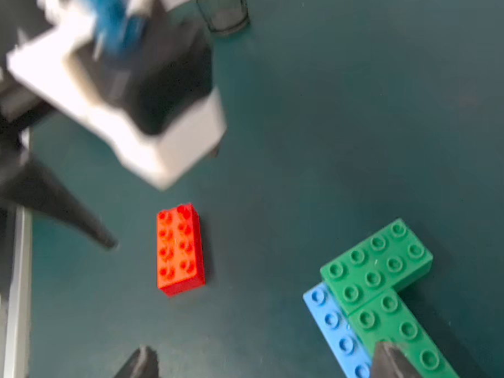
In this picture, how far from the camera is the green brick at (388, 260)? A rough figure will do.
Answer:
About 244mm
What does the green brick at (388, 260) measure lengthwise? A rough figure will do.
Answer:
About 67mm
